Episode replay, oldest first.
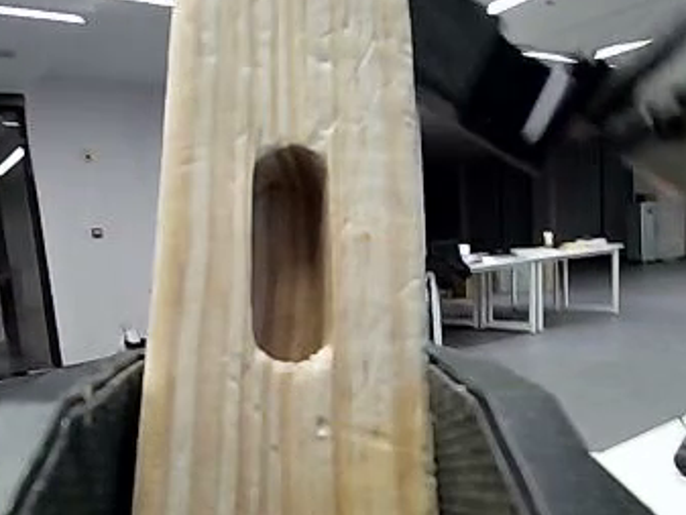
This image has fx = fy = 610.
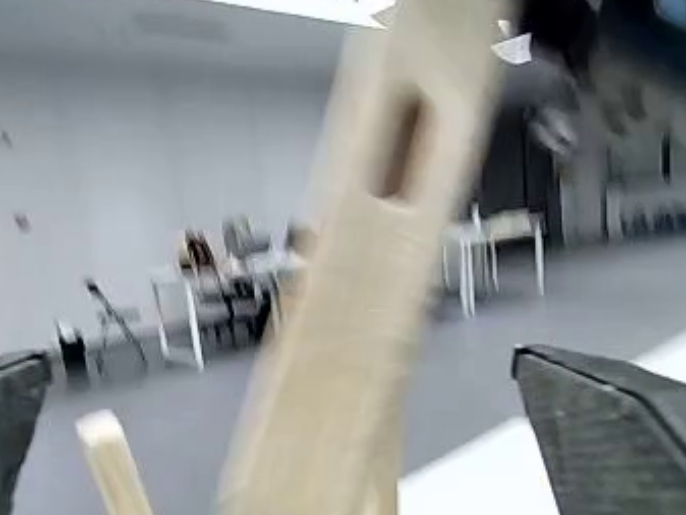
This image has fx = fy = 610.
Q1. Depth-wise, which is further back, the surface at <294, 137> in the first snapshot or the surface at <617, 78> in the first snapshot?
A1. the surface at <617, 78> in the first snapshot

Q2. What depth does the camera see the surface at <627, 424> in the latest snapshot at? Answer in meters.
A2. around 0.076 meters

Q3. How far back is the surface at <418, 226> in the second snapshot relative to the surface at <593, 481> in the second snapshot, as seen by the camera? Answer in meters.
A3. around 0.094 meters

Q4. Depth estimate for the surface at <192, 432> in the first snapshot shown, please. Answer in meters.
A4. around 0.075 meters

